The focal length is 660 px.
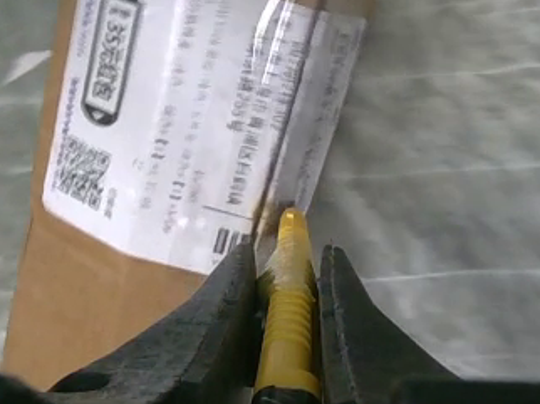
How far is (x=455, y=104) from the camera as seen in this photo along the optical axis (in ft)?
0.75

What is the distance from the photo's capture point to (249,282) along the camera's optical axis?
12.2 cm

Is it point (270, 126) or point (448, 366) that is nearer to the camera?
point (270, 126)

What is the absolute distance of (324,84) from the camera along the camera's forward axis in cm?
17.2

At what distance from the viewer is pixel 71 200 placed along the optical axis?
0.18m

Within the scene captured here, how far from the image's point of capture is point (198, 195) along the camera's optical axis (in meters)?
0.17

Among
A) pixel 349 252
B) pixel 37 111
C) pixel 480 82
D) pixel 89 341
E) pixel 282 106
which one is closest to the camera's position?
pixel 282 106

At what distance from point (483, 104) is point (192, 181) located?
11.3cm

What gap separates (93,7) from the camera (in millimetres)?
171

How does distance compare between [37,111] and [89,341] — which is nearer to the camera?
[89,341]

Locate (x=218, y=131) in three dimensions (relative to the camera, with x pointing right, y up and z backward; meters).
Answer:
(-0.013, 0.018, -0.168)

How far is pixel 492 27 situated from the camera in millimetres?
220

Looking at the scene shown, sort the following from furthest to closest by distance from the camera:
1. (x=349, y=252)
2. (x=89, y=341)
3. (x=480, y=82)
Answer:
(x=349, y=252) > (x=480, y=82) > (x=89, y=341)

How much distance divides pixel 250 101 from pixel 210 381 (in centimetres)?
9.7

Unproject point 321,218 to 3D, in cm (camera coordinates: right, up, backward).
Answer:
(2.0, -0.6, -25.2)

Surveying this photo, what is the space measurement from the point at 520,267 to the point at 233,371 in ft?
0.56

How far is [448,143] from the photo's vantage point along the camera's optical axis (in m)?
0.23

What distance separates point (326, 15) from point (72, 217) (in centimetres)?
8.9

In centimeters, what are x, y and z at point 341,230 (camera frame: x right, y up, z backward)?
(2.7, -1.1, -25.1)

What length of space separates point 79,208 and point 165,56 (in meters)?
0.05

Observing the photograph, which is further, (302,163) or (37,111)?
(37,111)

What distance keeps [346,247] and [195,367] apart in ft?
0.57

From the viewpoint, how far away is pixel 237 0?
0.520 ft
